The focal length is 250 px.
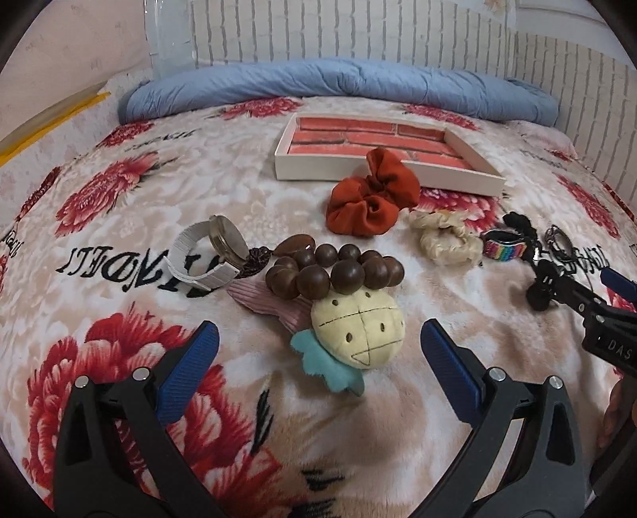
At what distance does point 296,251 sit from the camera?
7.95 inches

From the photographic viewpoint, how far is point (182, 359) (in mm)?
75

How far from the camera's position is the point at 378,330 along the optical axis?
0.418 ft

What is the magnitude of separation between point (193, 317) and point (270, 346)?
2.51 inches

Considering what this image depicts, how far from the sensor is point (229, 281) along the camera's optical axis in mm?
189

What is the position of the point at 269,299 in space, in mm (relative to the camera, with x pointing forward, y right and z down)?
(161, -33, 31)

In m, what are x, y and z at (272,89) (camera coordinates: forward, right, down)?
(0.703, -0.160, -0.567)

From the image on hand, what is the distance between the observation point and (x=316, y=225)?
0.239 m

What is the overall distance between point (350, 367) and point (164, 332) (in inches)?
5.17

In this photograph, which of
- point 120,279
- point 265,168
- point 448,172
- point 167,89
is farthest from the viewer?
point 167,89

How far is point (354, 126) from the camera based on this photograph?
45.2 cm

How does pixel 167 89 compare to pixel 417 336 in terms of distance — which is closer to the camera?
pixel 417 336

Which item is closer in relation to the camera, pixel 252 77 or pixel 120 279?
pixel 120 279

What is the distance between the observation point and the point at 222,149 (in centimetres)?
38.5

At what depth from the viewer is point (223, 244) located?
0.530 feet

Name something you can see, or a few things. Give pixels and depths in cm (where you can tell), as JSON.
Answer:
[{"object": "cream plush hair clip", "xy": [358, 335], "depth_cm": 12.5}, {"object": "red scrunchie", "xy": [370, 195], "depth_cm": 22.9}, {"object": "brown bead bracelet", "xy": [335, 273]}, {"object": "white-strapped watch", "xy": [211, 255]}, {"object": "floral blanket", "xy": [120, 223], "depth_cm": 24.5}, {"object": "cream scrunchie", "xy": [442, 239], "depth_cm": 21.2}]

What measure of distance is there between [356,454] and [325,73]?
3.061 ft

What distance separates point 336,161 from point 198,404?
0.270 m
